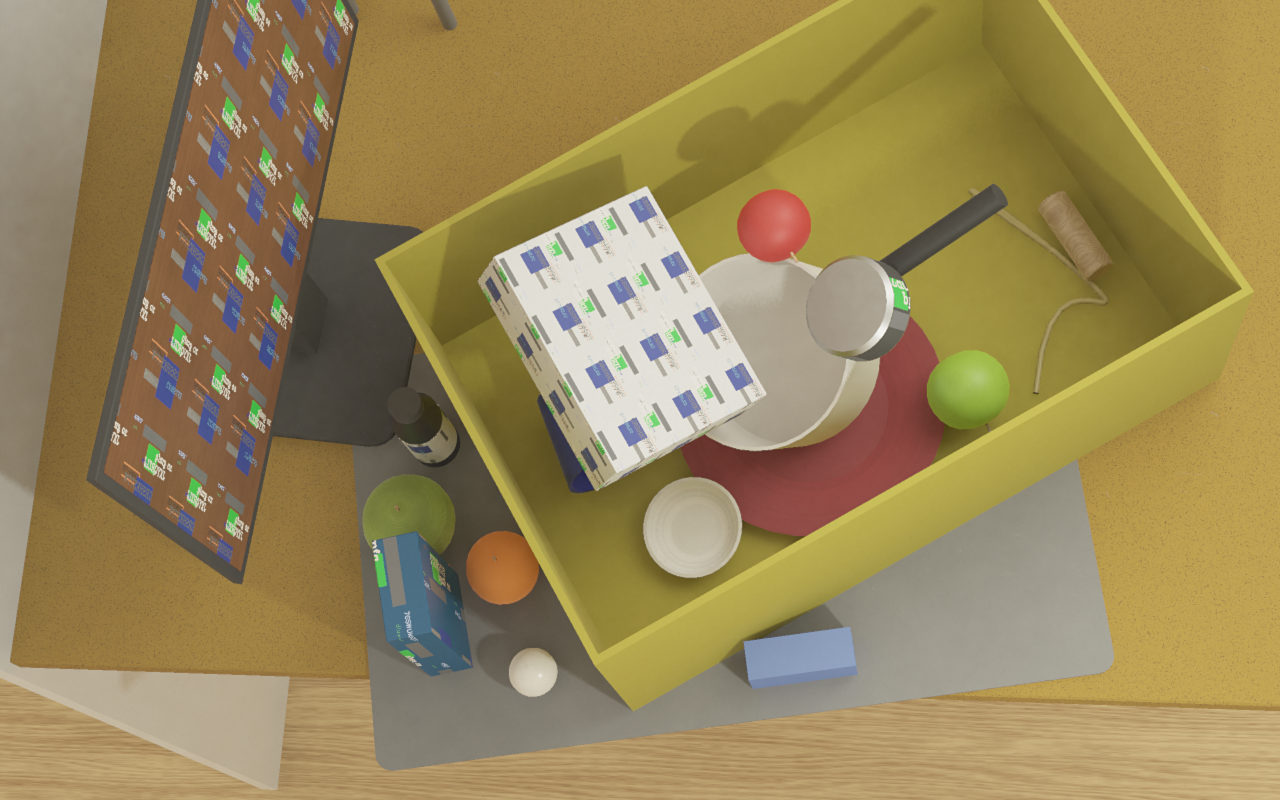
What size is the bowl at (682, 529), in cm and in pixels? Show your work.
Actual size ≈ 8.8 cm
Endpoints: (646, 542), (739, 511)
Size in pixels = √((739 − 646)² + (542 − 511)²) = 98 px
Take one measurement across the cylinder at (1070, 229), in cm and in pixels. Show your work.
Actual size ≈ 8.8 cm
Endpoints: (1048, 196), (1102, 275)
Size in pixels = √((1102 − 1048)² + (275 − 196)²) = 96 px
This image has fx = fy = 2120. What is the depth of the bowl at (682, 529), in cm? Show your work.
Distance from the camera = focal length × actual size ÷ size in pixels = 2120 × 8.8 ÷ 98 = 190.4 cm
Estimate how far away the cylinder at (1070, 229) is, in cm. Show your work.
Distance from the camera = focal length × actual size ÷ size in pixels = 2120 × 8.8 ÷ 96 = 194.3 cm
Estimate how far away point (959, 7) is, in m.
1.924
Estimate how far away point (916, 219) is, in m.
1.972
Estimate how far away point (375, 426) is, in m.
1.975
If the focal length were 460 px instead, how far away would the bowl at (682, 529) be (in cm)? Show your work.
Distance from the camera = focal length × actual size ÷ size in pixels = 460 × 8.8 ÷ 98 = 41.3 cm
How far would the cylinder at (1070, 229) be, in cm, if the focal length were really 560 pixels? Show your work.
Distance from the camera = focal length × actual size ÷ size in pixels = 560 × 8.8 ÷ 96 = 51.3 cm
